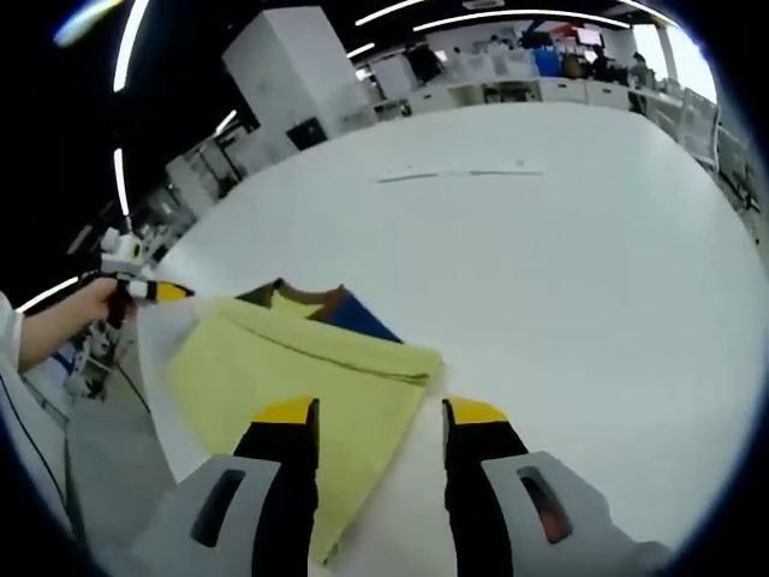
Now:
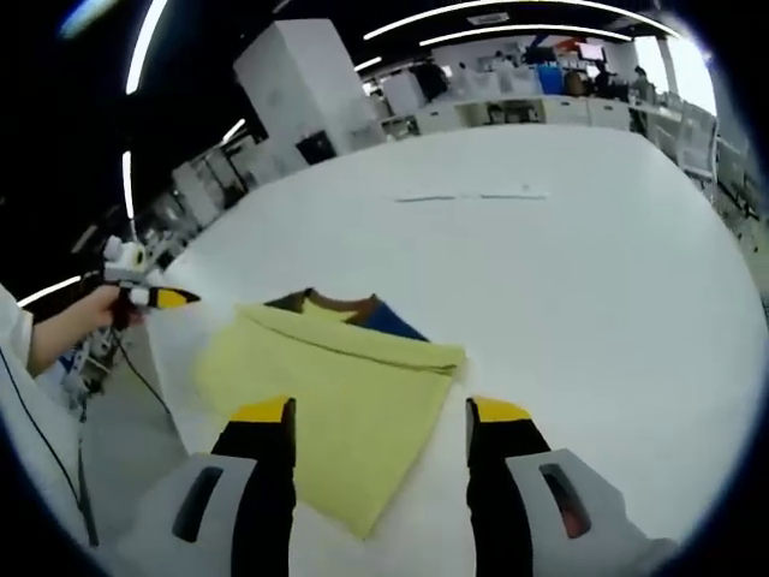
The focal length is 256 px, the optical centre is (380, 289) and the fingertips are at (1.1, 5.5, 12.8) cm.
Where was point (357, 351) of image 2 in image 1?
[322, 353]
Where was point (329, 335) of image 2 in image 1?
[295, 334]
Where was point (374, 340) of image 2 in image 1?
[339, 340]
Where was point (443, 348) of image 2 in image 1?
[416, 351]
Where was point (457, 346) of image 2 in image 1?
[431, 351]
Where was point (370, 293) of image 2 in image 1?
[339, 284]
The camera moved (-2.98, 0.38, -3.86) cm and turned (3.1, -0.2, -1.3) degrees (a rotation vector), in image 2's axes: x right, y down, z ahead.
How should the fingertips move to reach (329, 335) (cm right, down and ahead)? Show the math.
Match in image 1: (295, 334)
Lens distortion: too large to triangulate
Estimated depth ≈ 28.2 cm
Right of the camera ≈ -5.7 cm
Down from the camera ≈ 5.2 cm
From the fingertips = (right, down, depth) - fingertips = (-5.7, 5.2, 28.2) - (1.1, 5.5, 12.8) = (-6.8, -0.3, 15.4) cm
Would the fingertips close on that exact spot? no
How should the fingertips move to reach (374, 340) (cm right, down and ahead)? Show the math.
Match in image 1: (339, 340)
Lens distortion: small
Without the rotation = (339, 340) rotated by (-3.1, 0.2, 1.3) degrees = (338, 354)
Shift in x = 338 - 374 = -36 px
Pixels from centre = 338 - 380 = -42 px
Depth = (focal length · move right - pixels from centre · move ahead) / shift = (256 · (-2.98) - (-42) · (-3.86)) / (-36) = (-762.88 - 162.12) / (-36) = -925 / (-36) = 25.7 cm
Right of the camera = (x - centre x) · depth / focal length = (374 - 380) · 25.7 / 256 = -0.6 cm
Down from the camera = (y - centre y) · depth / focal length = (340 - 289) · 25.7 / 256 = 5.1 cm
From the fingertips = (right, down, depth) - fingertips = (-0.6, 5.1, 25.7) - (1.1, 5.5, 12.8) = (-1.7, -0.4, 12.9) cm
Would the fingertips close on that exact spot? no
